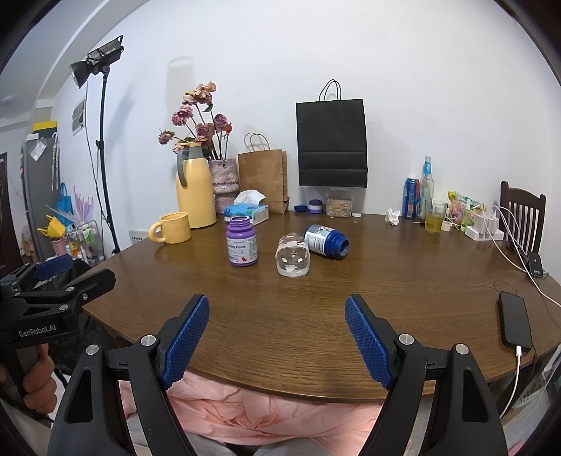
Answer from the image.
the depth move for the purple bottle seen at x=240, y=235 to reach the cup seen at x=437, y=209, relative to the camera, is farther
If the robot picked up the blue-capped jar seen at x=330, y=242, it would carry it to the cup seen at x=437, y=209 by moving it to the right in the frame.
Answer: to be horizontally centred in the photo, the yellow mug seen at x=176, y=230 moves right.
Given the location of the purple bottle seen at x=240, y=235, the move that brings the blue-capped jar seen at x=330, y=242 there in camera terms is 18.4 cm left, 1.6 cm up and 1.8 cm back.
